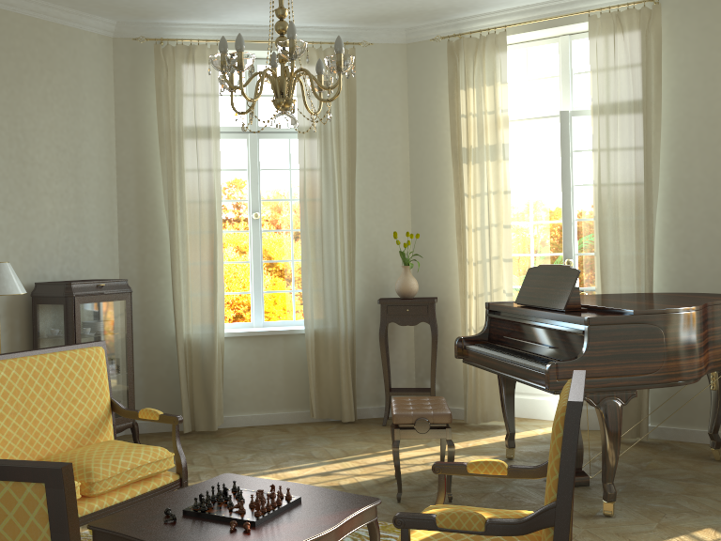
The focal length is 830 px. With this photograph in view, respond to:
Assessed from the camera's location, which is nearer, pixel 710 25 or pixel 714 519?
pixel 714 519

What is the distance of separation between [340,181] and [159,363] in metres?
2.29

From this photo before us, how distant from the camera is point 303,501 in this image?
3605 millimetres

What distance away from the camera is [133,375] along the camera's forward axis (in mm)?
6636

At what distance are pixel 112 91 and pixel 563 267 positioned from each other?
13.7ft

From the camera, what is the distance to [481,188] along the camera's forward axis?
730 cm

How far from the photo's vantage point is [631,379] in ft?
15.9

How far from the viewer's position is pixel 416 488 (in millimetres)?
5491

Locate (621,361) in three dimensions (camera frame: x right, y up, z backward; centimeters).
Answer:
(148, -51, -483)

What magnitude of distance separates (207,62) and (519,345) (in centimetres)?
367

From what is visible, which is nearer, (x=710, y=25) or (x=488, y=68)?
(x=710, y=25)

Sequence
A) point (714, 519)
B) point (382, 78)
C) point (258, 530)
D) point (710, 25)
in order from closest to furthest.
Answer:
point (258, 530) → point (714, 519) → point (710, 25) → point (382, 78)

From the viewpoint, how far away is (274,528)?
3.26 metres

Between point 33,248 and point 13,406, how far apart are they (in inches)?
104

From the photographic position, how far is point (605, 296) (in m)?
6.16

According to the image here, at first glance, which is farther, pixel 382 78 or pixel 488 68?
pixel 382 78

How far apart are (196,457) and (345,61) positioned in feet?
12.6

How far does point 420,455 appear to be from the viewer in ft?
20.8

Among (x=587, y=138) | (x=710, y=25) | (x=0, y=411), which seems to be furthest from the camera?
(x=587, y=138)

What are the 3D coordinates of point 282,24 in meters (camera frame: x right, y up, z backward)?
(-0.36, 1.11, -3.75)

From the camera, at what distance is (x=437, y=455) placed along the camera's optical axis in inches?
250

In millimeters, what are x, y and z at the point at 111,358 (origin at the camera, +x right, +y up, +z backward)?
(-1951, -687, -6438)

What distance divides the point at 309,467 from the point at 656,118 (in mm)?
3746
